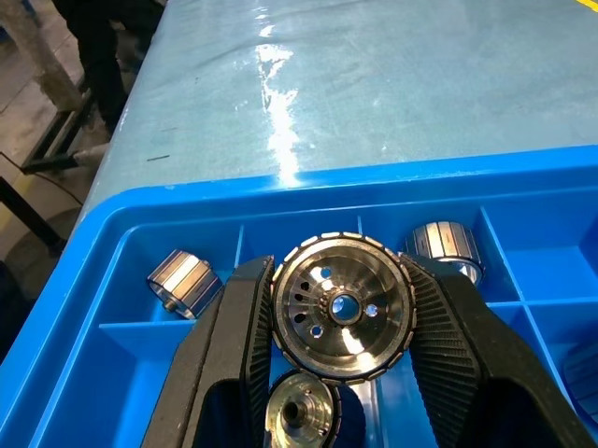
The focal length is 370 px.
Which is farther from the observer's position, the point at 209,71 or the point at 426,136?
the point at 209,71

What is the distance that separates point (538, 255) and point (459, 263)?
61 millimetres

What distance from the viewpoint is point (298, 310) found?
3.47 inches

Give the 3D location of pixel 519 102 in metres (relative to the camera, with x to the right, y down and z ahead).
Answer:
(0.166, -0.089, 0.268)

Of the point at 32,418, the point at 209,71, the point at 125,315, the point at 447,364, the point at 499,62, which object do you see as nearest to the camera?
the point at 447,364

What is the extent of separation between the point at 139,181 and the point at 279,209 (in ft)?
0.53

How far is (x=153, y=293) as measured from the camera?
178 mm

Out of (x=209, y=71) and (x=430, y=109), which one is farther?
(x=209, y=71)

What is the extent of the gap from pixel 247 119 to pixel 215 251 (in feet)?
0.53

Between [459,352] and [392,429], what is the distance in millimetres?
94

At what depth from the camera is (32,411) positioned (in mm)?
116

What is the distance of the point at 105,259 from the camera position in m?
0.16

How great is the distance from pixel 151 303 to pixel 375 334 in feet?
0.42

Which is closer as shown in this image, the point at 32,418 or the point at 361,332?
the point at 361,332

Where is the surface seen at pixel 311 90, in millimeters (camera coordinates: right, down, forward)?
(16, -117, 324)

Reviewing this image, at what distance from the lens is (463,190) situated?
15.1cm

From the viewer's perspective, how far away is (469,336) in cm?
6.5

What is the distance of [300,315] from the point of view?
0.290ft

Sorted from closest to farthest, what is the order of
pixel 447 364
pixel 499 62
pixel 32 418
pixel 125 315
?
pixel 447 364
pixel 32 418
pixel 125 315
pixel 499 62

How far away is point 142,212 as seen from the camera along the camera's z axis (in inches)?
6.42

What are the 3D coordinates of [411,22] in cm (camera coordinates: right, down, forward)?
(12.5, -21.1, 38.5)

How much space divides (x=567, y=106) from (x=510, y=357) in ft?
0.89

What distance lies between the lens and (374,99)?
30.1 centimetres
